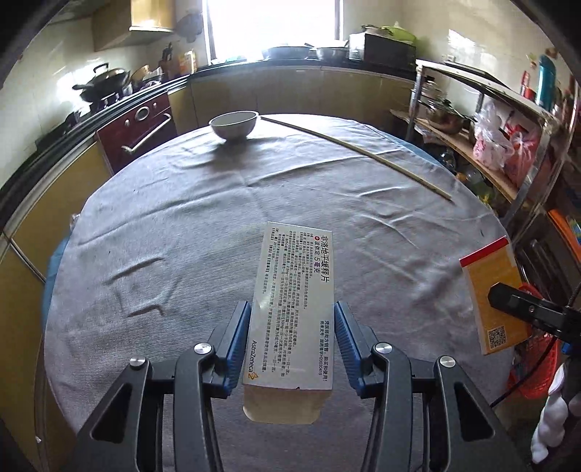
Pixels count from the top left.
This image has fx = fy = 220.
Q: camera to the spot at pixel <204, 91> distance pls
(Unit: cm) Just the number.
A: 111.6
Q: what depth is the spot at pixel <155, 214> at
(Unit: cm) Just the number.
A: 31.5
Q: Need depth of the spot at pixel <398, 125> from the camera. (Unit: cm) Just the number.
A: 123.7
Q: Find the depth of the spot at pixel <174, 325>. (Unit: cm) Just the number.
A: 19.8
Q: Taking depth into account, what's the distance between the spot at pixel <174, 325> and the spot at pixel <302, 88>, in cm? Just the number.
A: 148.9
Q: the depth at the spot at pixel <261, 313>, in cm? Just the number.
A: 11.3
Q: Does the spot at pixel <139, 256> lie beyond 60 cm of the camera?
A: no
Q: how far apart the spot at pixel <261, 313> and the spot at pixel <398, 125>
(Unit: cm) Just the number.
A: 162.7
